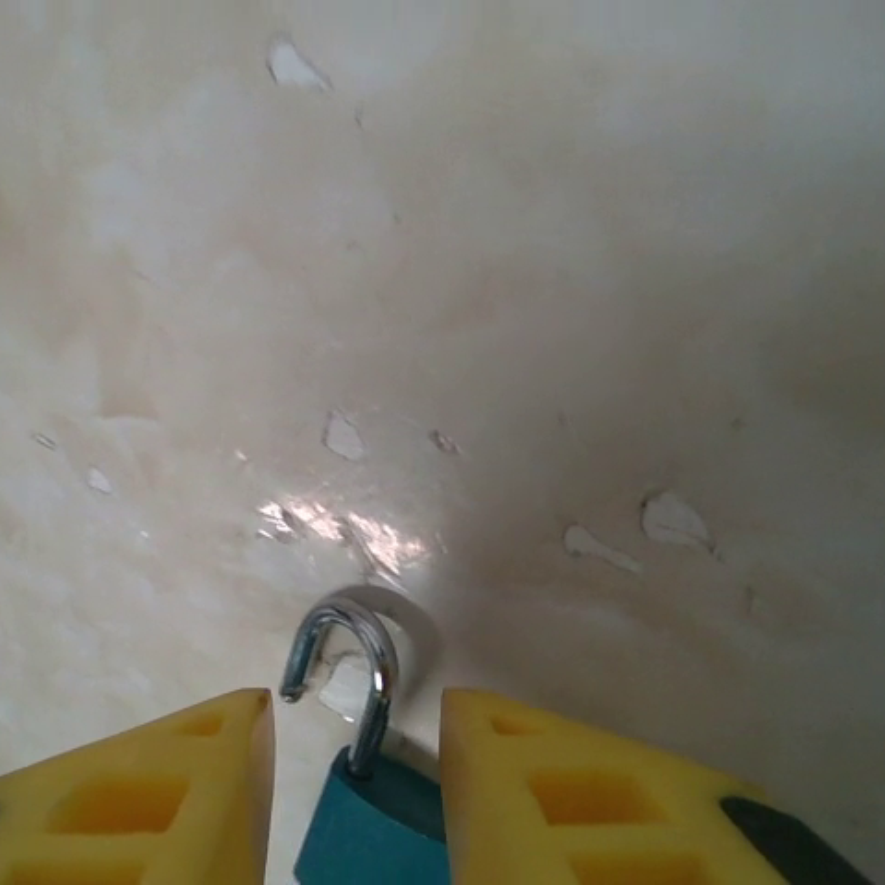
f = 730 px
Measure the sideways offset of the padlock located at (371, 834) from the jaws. Right 0.2 cm
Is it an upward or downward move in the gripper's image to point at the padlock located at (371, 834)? Down
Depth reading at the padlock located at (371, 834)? 10.7 cm
